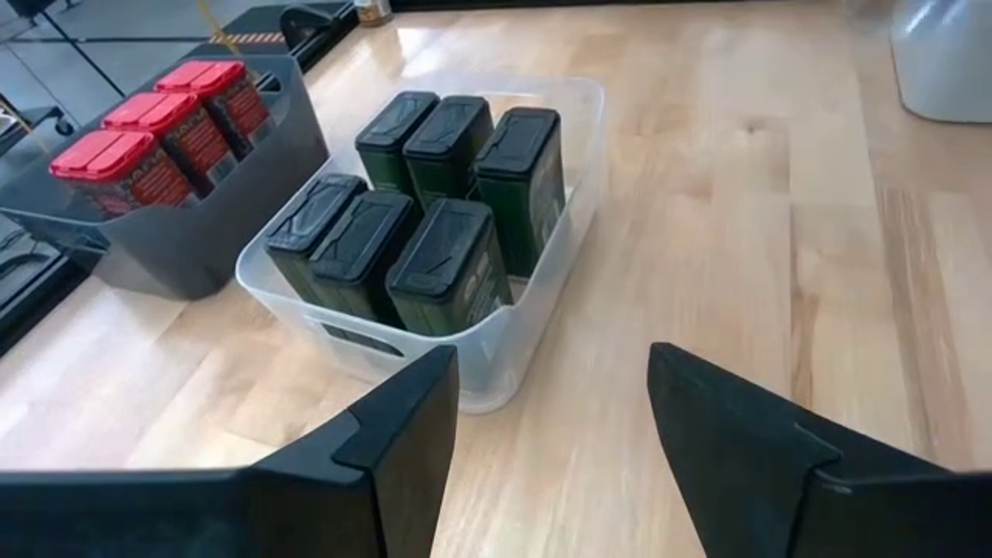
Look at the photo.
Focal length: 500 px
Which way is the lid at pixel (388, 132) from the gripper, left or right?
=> left
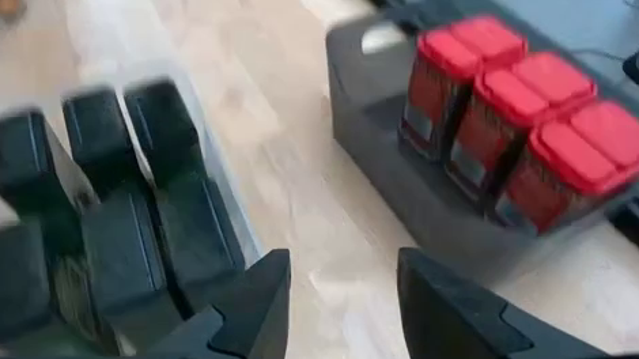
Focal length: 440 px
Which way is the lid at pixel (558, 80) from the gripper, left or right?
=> right
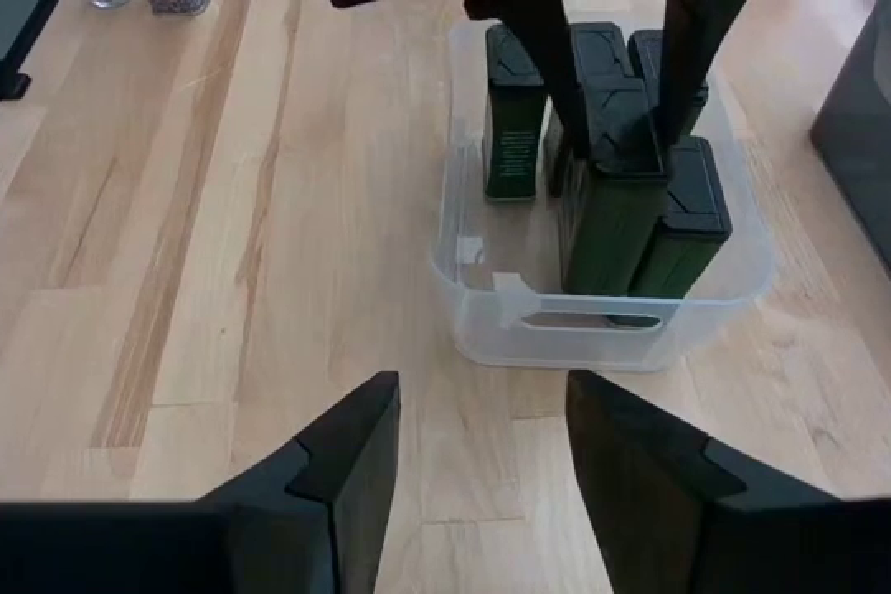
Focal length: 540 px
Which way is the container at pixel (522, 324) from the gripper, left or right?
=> right
